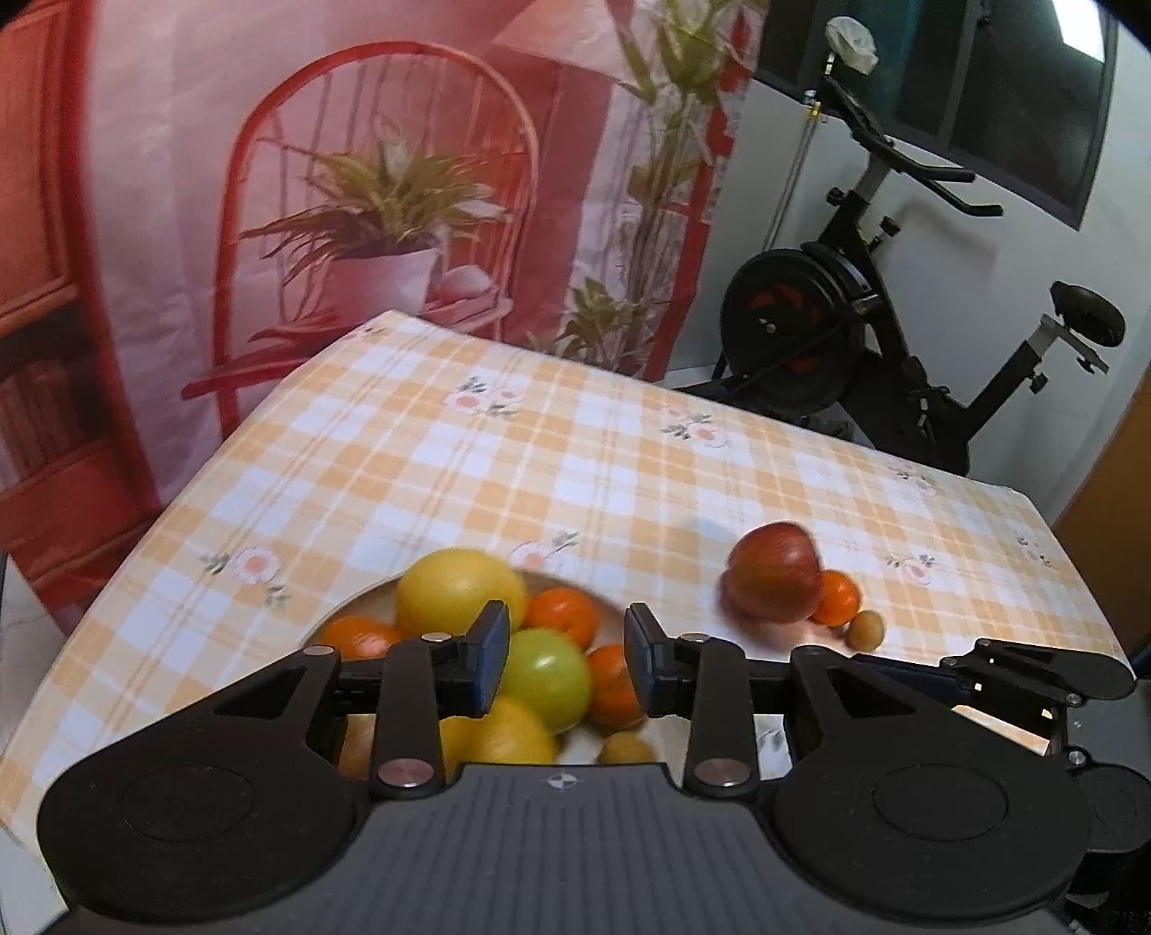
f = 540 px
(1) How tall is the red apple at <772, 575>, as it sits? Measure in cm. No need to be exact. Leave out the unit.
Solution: 6
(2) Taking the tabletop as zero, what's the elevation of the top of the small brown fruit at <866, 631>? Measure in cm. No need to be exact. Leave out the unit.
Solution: 2
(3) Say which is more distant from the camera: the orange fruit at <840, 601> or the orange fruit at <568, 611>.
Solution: orange fruit at <840, 601>
